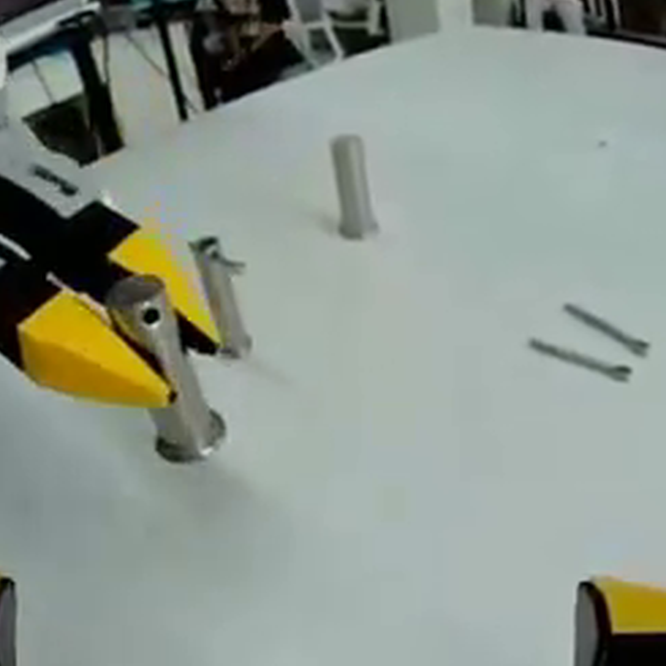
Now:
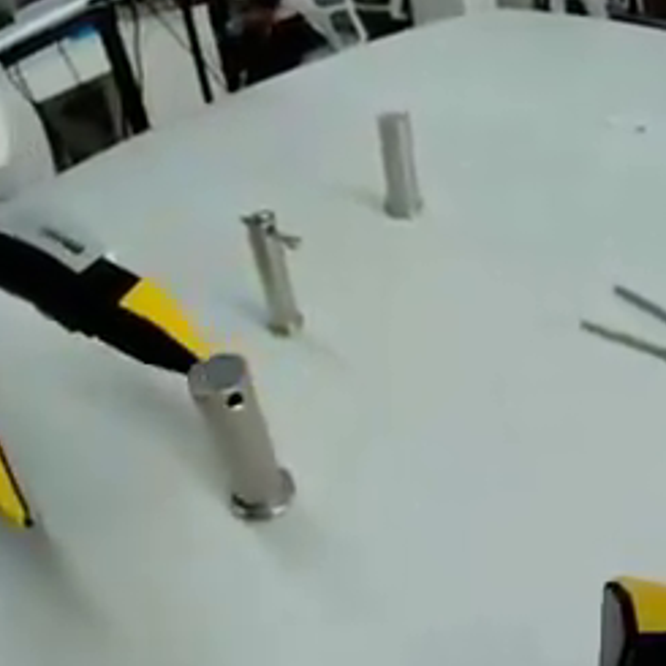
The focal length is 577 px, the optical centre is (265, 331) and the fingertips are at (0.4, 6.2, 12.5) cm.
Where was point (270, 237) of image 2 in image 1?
[215, 263]
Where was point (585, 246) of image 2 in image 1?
[543, 264]
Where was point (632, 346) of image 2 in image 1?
[580, 364]
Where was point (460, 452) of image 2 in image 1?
[409, 470]
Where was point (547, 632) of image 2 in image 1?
[508, 639]
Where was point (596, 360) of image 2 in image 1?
[549, 377]
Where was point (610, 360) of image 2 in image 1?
[562, 377]
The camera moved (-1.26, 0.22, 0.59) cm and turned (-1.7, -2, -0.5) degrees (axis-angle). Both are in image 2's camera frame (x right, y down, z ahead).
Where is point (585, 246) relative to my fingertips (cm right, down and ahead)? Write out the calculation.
Match in image 1: (543, 264)
Lens distortion: too large to triangulate
Depth ≈ 29.2 cm
Right of the camera ≈ 18.4 cm
Down from the camera ≈ -4.9 cm
Offset = (right, down, depth) − fingertips = (18.4, -4.9, 29.2) − (0.4, 6.2, 12.5) = (18.0, -11.1, 16.7) cm
Would the fingertips close on that exact spot? no
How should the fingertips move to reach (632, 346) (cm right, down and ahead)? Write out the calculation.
Match in image 1: (580, 364)
Lens distortion: too large to triangulate
Depth ≈ 22.5 cm
Right of the camera ≈ 16.7 cm
Down from the camera ≈ 0.7 cm
Offset = (right, down, depth) − fingertips = (16.7, 0.7, 22.5) − (0.4, 6.2, 12.5) = (16.3, -5.5, 10.0) cm
Would the fingertips close on that exact spot? no
